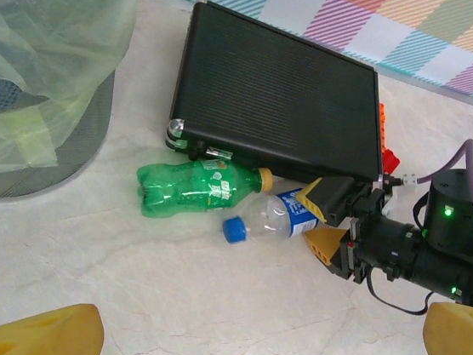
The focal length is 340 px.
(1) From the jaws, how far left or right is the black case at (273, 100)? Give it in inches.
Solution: It's 0.7 inches to the right.
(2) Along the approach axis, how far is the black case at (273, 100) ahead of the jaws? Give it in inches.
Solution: 14.7 inches from the fingertips.
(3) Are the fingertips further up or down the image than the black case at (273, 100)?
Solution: The fingertips are further down in the image.
